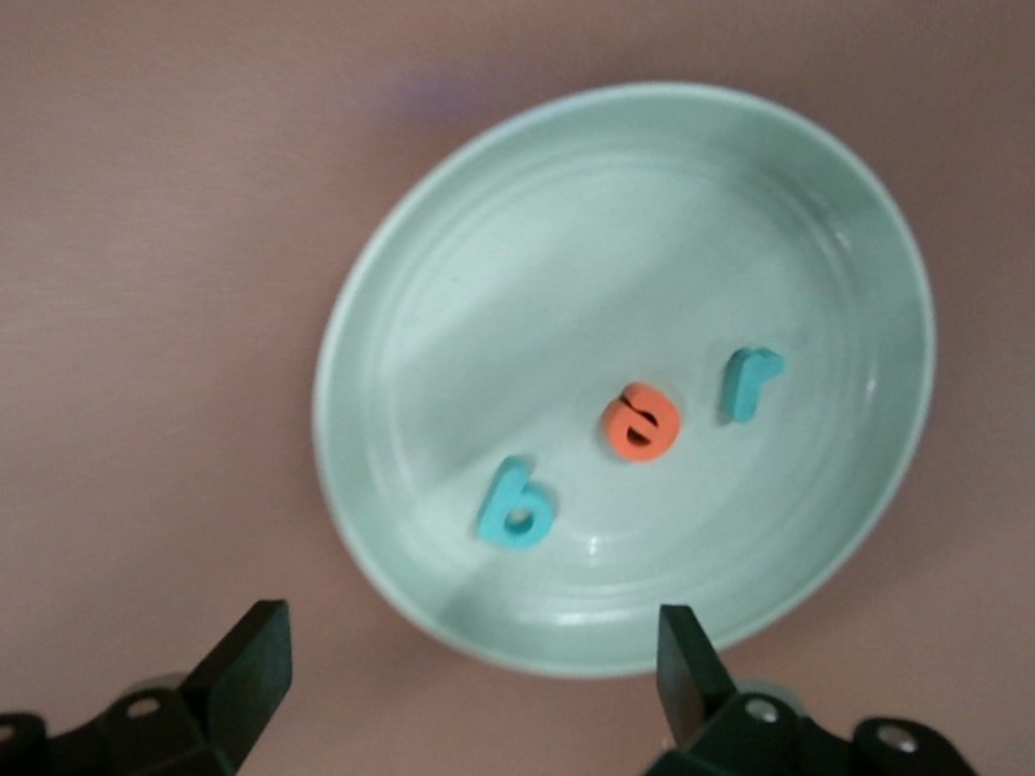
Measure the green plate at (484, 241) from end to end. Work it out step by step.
Physical size: about 19.6 cm
Edges: (362, 570), (883, 192)
Size in pixels = sqrt((883 - 362)^2 + (570 - 192)^2) = 644 px
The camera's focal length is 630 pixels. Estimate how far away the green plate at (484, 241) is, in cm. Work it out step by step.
Depth = focal length * physical size / size in pixels = 630 * 19.6 / 644 = 19.2 cm
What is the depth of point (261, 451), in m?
0.212
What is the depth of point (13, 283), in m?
0.184
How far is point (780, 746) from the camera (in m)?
0.096
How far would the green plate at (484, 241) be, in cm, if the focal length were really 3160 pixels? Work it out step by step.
Depth = focal length * physical size / size in pixels = 3160 * 19.6 / 644 = 96.2 cm
